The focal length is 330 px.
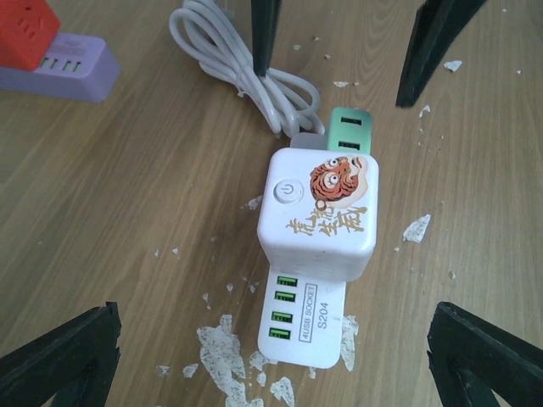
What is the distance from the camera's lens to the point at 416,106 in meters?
0.295

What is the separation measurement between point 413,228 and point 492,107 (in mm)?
144

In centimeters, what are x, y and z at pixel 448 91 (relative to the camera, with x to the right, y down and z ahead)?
(16.2, -10.6, 30.0)

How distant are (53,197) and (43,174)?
0.085 feet

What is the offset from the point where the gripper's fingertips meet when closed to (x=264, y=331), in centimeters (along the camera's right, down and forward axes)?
(-0.4, 3.9, 10.1)

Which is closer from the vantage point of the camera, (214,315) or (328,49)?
(214,315)

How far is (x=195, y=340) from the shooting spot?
8.79 inches

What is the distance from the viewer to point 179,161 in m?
0.279

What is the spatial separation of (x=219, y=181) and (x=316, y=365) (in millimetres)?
155

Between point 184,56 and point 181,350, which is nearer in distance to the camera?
point 181,350

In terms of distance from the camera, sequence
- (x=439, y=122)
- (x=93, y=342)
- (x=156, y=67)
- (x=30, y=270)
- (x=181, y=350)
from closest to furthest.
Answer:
1. (x=93, y=342)
2. (x=181, y=350)
3. (x=30, y=270)
4. (x=439, y=122)
5. (x=156, y=67)

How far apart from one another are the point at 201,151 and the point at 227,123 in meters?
0.036

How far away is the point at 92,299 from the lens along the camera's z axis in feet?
0.774

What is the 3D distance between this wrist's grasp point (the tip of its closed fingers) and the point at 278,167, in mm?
95

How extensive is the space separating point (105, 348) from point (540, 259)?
11.11 inches

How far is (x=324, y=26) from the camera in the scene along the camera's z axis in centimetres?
33.8

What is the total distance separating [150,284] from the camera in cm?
23.9

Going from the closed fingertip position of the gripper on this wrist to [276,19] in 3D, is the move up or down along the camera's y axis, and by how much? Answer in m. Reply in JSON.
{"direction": "up", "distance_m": 0.129}

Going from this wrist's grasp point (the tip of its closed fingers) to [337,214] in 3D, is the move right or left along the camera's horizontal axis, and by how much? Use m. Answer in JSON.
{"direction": "right", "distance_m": 0.031}

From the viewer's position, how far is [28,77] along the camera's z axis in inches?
11.48

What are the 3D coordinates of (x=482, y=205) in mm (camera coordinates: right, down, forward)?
(164, -1, 256)

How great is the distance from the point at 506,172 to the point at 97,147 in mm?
342

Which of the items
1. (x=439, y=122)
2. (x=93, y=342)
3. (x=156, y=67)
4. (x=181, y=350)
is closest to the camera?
(x=93, y=342)

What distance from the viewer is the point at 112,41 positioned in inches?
13.35

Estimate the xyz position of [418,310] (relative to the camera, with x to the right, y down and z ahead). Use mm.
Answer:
(102, 71, 227)

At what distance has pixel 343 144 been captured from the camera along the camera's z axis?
0.196 meters
